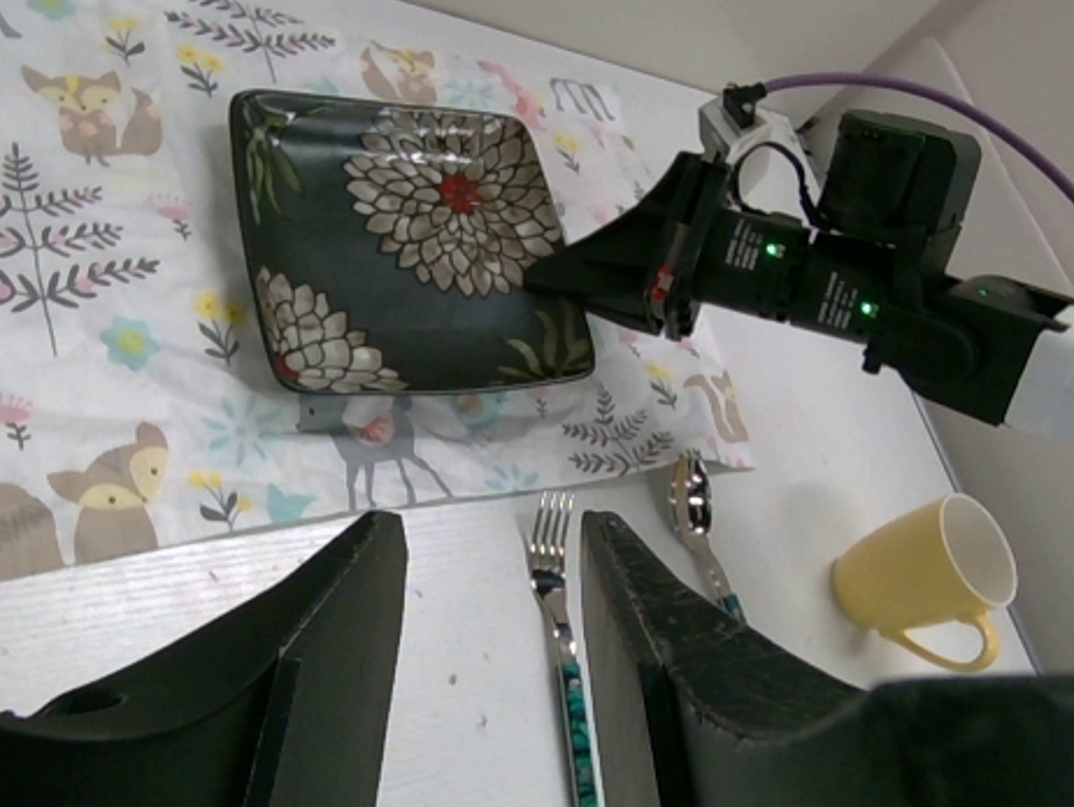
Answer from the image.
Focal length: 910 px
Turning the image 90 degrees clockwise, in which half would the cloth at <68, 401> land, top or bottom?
top
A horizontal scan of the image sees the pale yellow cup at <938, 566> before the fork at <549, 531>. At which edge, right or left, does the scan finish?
left
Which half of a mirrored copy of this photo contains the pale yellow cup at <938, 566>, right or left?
left
